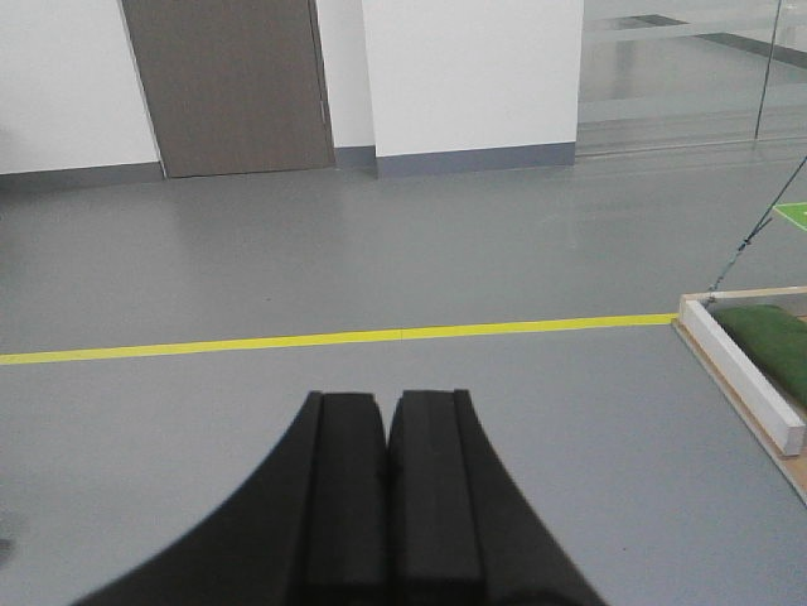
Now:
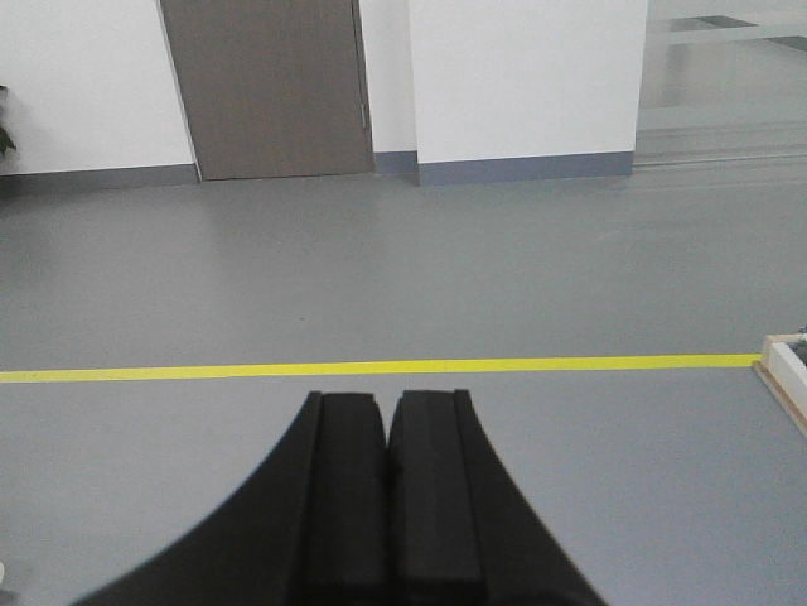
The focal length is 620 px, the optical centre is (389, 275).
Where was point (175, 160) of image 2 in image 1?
[141, 159]
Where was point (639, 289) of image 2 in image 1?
[577, 263]
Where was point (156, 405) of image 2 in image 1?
[134, 379]
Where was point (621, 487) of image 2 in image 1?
[554, 426]
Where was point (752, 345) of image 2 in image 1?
[673, 306]
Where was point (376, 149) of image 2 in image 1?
[336, 144]
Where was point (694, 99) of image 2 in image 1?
[628, 92]
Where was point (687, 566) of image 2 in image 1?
[609, 484]
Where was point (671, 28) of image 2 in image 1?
[605, 27]
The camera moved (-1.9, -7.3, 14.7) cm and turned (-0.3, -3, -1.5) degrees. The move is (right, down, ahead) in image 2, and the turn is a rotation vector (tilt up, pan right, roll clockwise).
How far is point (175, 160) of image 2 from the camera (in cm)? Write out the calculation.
Same point in image 1: (141, 159)
Lens distortion: small
Corrected for the turn = (141, 159) rotated by (0.3, 3, 1.5) degrees = (181, 152)
Shift in y = 152 - 160 = -8 px, too small to triangulate
Depth by eye ≈ 309.6 cm
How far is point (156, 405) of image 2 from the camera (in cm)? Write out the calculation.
Same point in image 1: (134, 379)
Lens distortion: small
Corrected for the turn = (134, 379) rotated by (0.3, 3, 1.5) degrees = (169, 367)
Shift in y = 367 - 405 = -38 px
Pixels from centre = 367 - 275 = 92 px
Depth = (focal length * move down - pixels from centre * move ahead) / shift = (620 * (-7.3) - 92 * 14.7) / (-38) = (-4526 - 1352.4) / (-38) = -5878.4 / (-38) = 154.7 cm
